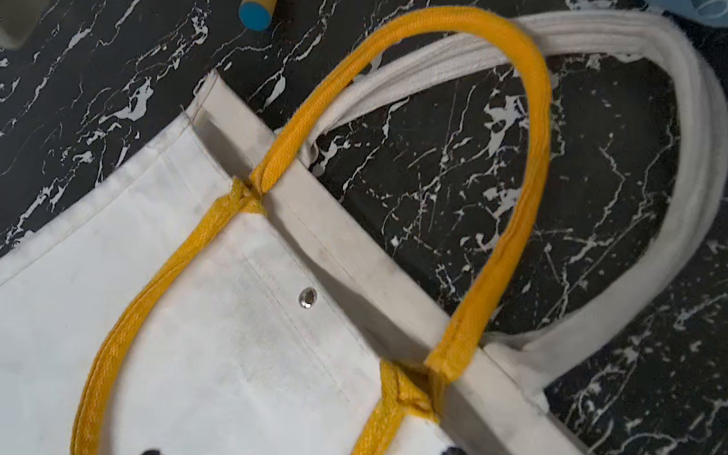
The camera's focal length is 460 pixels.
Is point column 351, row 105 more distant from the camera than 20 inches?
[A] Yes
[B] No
B

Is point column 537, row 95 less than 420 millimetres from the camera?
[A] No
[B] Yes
B

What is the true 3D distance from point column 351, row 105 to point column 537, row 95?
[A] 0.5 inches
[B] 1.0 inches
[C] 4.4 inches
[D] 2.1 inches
C

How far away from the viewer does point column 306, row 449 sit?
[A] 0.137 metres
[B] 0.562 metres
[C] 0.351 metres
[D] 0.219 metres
D

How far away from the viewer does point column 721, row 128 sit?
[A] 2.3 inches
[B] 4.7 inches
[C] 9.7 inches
C

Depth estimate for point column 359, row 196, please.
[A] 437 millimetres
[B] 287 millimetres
B

